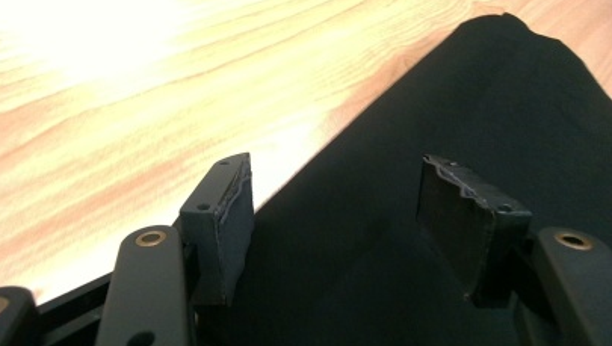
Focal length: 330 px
Let me know whether the spot at [95, 281] is farther from the camera than 2 inches. -> Yes
Is the spot at [318, 321] nearer the camera than the spot at [105, 41] is? -> Yes
Compute the depth of the spot at [467, 126] in camera coordinates. Give it in inches. Leave out the unit. -> 8
Between the spot at [582, 248] and the spot at [325, 109], how much farther out is the latter (inches)? Leave out the unit. -> 4
